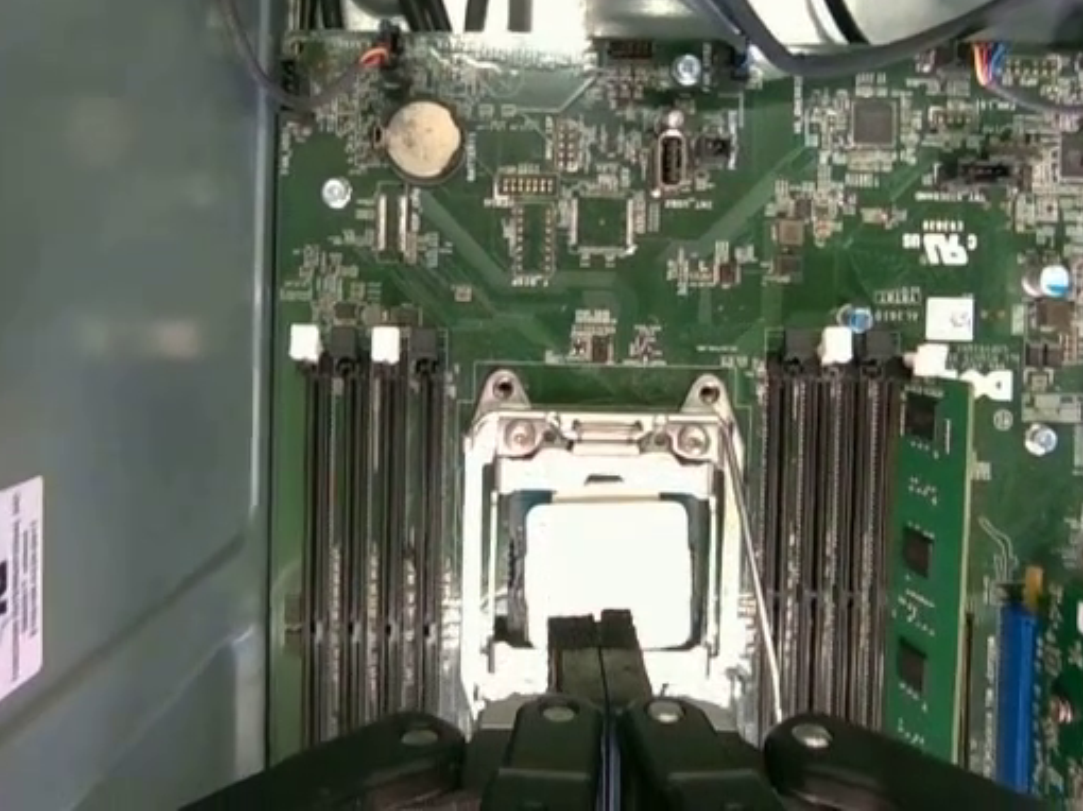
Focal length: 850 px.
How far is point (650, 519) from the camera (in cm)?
22.1
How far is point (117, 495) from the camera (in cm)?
15.1
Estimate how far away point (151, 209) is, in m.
0.163
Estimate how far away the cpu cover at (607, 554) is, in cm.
23.0
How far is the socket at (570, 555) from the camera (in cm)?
22.8
